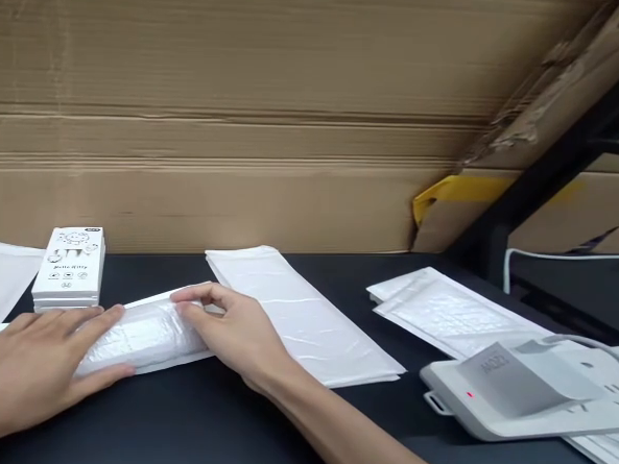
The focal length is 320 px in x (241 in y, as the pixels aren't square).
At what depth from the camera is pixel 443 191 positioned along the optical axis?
1.920ft

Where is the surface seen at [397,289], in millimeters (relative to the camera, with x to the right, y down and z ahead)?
(96, 95, 472)

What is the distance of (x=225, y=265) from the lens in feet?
1.39

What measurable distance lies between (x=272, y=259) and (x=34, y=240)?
0.33 metres

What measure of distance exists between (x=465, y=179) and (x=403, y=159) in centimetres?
8.8

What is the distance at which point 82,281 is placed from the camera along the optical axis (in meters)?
0.27

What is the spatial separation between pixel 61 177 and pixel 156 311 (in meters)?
0.25

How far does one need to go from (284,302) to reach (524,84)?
42.2 centimetres

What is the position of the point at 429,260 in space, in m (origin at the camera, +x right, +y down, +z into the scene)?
(0.181, 0.068, 0.685)

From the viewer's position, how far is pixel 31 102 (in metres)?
0.27

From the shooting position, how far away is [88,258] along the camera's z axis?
304 mm

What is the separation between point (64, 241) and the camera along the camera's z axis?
31.6 centimetres

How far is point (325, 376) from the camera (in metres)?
0.31

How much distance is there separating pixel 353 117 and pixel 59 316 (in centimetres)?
43.6

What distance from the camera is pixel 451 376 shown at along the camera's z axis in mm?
347

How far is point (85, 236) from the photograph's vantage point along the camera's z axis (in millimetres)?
338

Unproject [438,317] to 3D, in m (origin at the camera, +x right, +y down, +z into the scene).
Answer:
(0.125, 0.123, 0.431)
